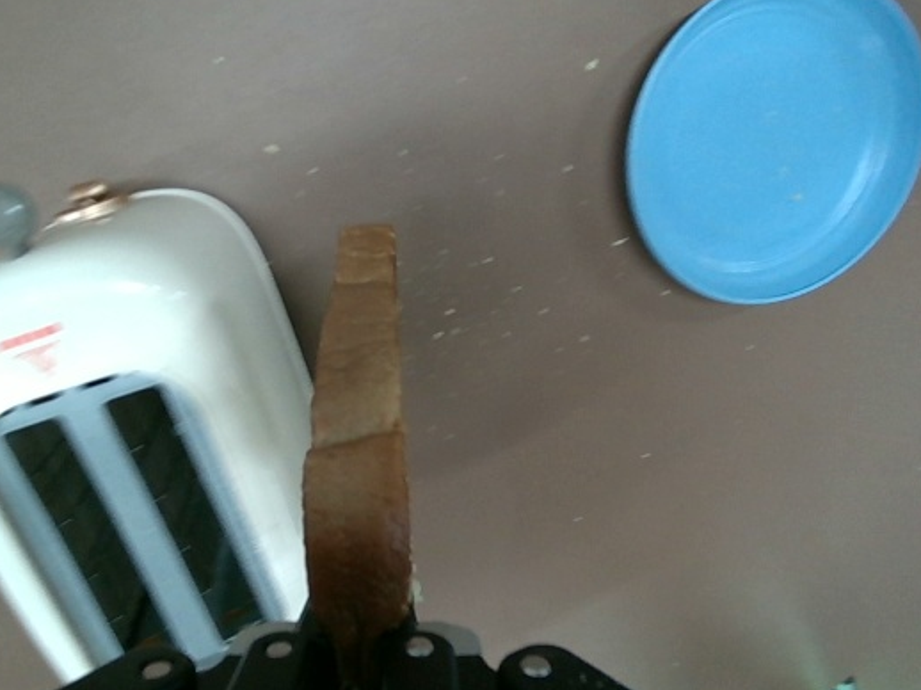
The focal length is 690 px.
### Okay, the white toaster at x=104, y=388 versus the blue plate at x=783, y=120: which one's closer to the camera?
the white toaster

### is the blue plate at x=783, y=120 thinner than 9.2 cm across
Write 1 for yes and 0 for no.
0

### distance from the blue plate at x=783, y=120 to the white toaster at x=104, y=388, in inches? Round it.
17 in

